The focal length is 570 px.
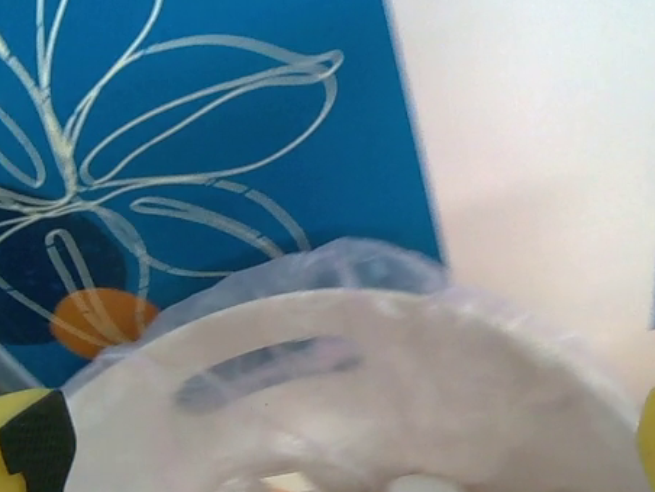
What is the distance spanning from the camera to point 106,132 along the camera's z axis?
244 mm

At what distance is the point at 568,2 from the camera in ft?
0.730

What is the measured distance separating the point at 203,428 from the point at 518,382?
0.481ft

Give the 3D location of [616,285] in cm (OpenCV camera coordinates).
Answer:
(17.4, 2.3, 33.8)

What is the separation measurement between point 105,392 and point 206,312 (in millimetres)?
51

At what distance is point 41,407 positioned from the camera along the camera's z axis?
0.294 ft

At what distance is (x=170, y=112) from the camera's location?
24.0 centimetres

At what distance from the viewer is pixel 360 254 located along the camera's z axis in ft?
0.772

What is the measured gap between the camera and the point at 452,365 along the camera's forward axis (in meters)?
0.228

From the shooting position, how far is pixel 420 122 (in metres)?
0.254

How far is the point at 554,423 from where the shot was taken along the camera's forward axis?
19.5 cm

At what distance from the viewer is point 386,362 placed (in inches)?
9.94

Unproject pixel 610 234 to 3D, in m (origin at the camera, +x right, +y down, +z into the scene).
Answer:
(0.157, -0.006, 0.310)

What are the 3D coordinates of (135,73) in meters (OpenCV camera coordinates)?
(-0.078, -0.070, 0.228)

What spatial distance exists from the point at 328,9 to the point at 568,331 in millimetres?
258

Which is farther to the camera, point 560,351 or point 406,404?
point 406,404

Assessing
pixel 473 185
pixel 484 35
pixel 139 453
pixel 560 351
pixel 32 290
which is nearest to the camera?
pixel 560 351

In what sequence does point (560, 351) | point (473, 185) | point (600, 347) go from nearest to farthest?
point (560, 351) < point (473, 185) < point (600, 347)

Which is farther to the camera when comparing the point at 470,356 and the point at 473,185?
the point at 473,185

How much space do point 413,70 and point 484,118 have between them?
1.69 inches

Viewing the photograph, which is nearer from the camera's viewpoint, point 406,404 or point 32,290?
point 406,404

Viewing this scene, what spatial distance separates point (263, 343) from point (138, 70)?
0.414ft

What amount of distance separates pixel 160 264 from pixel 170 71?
10.7 centimetres
